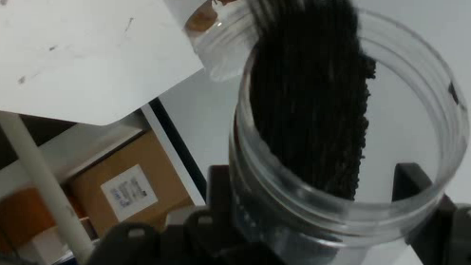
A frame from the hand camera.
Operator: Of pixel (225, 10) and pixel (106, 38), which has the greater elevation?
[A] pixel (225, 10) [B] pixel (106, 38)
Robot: [A] pixel (225, 10)
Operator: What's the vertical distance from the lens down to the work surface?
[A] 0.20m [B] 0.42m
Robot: [A] 0.20m
